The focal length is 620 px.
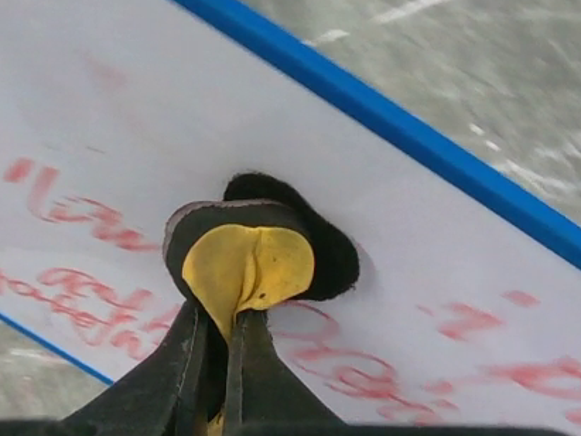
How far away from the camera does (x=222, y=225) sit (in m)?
0.131

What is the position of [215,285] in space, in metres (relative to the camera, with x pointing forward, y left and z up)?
(0.129, 0.016, -0.014)

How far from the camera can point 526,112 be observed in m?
0.315

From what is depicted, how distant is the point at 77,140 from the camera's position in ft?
0.525

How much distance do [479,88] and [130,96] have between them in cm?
21.9

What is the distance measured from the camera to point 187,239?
0.429ft

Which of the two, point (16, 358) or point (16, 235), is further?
point (16, 358)

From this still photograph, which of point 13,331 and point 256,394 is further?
point 13,331

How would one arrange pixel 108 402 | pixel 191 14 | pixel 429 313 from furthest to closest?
pixel 429 313, pixel 191 14, pixel 108 402

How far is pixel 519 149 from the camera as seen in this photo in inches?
12.34

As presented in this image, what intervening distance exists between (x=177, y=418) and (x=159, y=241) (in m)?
0.107

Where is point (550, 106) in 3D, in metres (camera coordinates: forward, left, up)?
(0.316, -0.128, 0.055)

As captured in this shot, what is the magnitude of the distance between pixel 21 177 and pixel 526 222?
0.454ft

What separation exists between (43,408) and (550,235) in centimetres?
25.9

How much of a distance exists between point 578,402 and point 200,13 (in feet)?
0.439

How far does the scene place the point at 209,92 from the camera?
0.137 metres

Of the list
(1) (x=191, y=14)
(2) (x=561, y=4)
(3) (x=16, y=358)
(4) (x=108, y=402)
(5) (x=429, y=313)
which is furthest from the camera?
(2) (x=561, y=4)

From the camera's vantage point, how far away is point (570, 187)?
1.025 feet

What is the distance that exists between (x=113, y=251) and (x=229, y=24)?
3.69 inches

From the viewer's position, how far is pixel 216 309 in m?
0.128

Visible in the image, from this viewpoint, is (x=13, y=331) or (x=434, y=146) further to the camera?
(x=13, y=331)

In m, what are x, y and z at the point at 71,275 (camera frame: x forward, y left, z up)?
(0.213, 0.078, -0.020)

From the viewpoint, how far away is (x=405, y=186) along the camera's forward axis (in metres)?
0.134
